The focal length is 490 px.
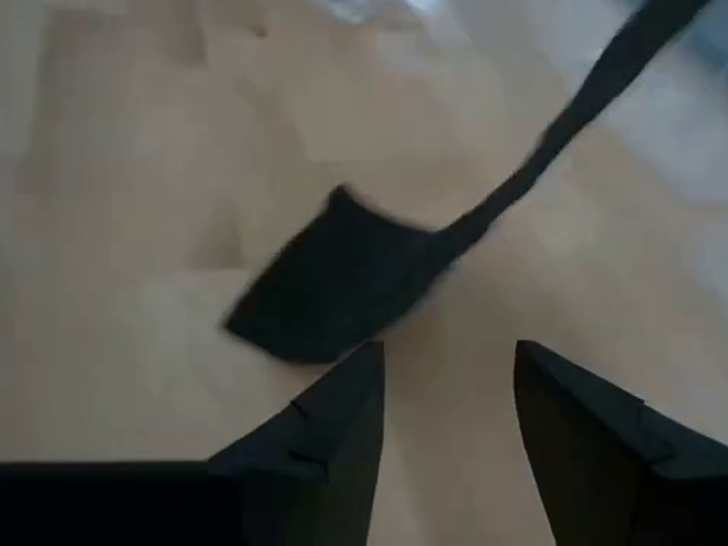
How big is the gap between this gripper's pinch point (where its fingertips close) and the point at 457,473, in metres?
0.092

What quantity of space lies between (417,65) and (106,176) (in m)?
0.227

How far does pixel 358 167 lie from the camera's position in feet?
0.904

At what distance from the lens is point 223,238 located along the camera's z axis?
0.227 meters

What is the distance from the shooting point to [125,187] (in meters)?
0.235

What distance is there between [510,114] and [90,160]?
0.860 feet

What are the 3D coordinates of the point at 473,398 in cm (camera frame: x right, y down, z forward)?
(4.6, 5.2, 20.1)

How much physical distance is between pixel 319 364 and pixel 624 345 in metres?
0.151

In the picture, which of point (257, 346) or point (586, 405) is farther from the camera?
point (257, 346)

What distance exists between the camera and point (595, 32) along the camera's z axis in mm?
475

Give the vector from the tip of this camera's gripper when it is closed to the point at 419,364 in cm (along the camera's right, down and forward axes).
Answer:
(0.4, 1.9, 9.8)

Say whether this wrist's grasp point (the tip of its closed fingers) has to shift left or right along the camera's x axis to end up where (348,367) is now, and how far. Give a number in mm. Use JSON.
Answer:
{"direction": "left", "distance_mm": 22}

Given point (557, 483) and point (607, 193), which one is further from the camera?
point (607, 193)

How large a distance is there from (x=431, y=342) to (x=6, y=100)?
237 millimetres

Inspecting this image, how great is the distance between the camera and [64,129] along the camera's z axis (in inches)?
9.82

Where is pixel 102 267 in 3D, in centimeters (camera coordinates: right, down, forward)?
(-10.4, -0.2, 20.6)

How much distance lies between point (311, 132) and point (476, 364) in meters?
0.162

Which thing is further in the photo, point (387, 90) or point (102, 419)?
point (387, 90)

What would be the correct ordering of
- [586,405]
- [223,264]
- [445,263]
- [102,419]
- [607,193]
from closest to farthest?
[586,405]
[102,419]
[223,264]
[445,263]
[607,193]

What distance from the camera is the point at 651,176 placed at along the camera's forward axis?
335 millimetres

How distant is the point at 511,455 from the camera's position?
0.188 m

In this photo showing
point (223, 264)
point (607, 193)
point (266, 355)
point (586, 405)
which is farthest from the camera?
point (607, 193)

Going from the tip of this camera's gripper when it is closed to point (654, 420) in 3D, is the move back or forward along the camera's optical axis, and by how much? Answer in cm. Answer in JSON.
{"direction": "back", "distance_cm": 4.3}

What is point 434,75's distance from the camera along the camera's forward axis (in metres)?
0.356

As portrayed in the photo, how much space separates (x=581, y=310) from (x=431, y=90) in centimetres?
18.9

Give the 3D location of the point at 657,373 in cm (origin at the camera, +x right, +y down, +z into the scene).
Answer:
(14.2, 4.9, 22.6)

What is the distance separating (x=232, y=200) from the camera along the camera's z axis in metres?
0.242
